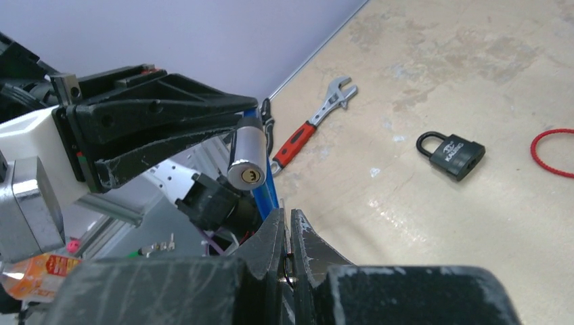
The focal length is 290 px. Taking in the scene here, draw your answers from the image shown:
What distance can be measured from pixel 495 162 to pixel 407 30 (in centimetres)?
33.7

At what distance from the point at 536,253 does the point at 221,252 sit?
1.578ft

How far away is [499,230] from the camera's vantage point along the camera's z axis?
1.183ft

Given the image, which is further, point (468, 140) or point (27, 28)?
point (27, 28)

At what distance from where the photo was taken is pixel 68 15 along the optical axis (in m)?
0.493

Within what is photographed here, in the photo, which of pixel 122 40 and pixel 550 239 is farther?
pixel 122 40

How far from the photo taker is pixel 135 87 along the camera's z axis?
206mm

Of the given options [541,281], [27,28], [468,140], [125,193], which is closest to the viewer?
[541,281]

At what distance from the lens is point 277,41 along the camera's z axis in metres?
0.713

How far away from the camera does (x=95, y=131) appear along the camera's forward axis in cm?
17.0

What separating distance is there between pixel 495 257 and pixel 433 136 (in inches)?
7.44

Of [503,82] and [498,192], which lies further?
[503,82]

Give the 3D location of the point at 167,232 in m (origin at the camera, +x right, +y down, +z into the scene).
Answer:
(-0.288, 0.152, 0.674)

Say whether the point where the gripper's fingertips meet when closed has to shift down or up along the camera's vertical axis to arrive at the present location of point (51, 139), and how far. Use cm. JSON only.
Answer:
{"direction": "up", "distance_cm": 4.2}

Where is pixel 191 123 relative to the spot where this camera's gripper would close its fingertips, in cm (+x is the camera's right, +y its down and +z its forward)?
(-7.4, -5.8, 7.1)

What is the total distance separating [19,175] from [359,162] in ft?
1.455

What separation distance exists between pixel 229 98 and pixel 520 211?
37.1 cm

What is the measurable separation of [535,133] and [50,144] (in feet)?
1.700

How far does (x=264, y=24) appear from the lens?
0.674m

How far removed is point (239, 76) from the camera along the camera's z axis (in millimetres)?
712

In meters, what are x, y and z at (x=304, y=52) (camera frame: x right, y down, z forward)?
(0.032, -0.297, 0.765)

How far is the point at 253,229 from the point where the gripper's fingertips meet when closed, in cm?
41.0

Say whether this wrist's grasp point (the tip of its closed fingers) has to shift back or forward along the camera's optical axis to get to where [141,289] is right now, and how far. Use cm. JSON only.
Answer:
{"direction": "back", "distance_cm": 11.7}

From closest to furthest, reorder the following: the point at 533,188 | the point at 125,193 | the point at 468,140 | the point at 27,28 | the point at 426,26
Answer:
the point at 533,188, the point at 468,140, the point at 27,28, the point at 426,26, the point at 125,193

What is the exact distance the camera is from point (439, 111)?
0.475 m

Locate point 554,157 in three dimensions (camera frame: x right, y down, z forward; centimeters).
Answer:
(33.0, -1.1, 36.7)

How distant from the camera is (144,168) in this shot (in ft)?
0.672
